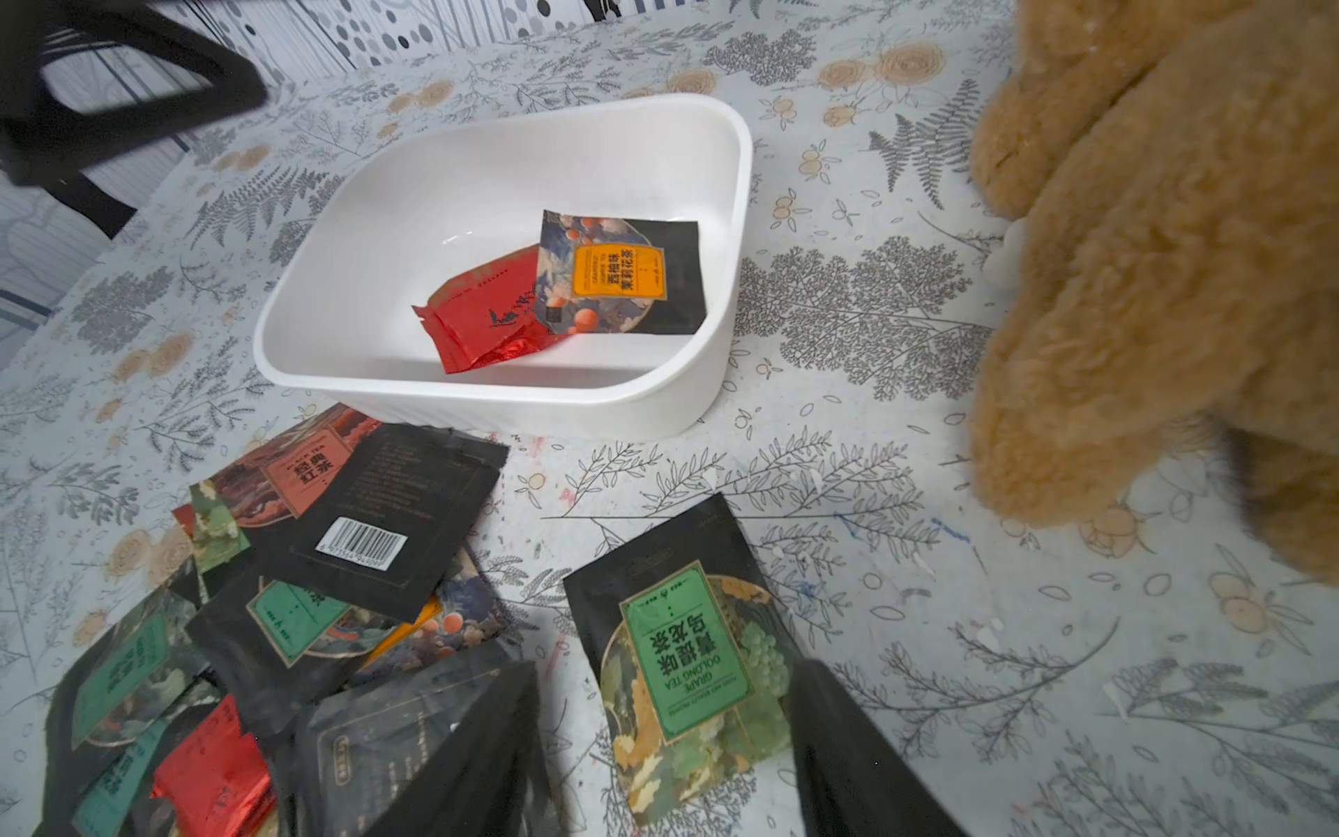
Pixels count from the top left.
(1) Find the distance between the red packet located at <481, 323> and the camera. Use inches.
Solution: It's roughly 10.1 in from the lens.
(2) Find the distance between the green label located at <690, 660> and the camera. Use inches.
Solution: It's roughly 7.0 in from the lens.
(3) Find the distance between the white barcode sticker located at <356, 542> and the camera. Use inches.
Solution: It's roughly 8.3 in from the lens.
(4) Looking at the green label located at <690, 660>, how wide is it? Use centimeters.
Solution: Approximately 3.6 cm.
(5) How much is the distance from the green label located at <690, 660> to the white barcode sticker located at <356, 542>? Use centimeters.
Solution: About 15.6 cm.
